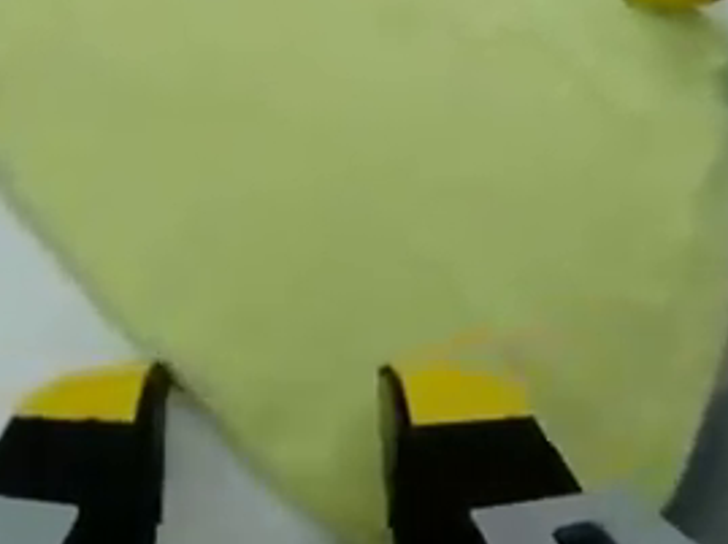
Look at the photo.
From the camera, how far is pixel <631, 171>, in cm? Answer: Around 20.7 cm.
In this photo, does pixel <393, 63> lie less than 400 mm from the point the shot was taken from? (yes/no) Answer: Yes.
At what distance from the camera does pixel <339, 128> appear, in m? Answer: Around 0.166 m.
